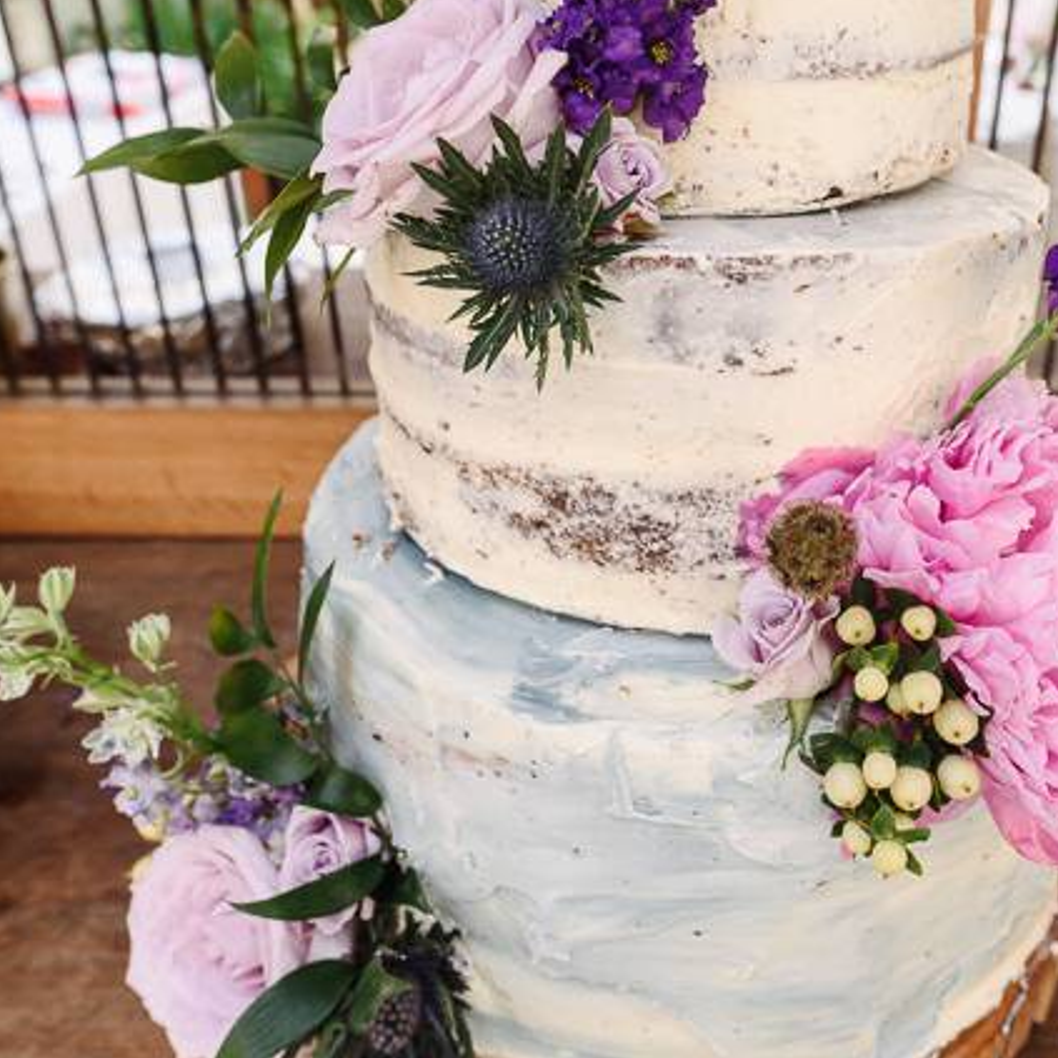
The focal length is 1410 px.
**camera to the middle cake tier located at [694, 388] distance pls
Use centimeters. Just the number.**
40.9

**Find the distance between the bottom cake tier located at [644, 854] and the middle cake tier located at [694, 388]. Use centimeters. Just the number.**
14.6

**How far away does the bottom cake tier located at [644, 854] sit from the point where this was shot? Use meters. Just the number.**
0.432

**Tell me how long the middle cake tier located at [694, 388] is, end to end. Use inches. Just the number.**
8.3

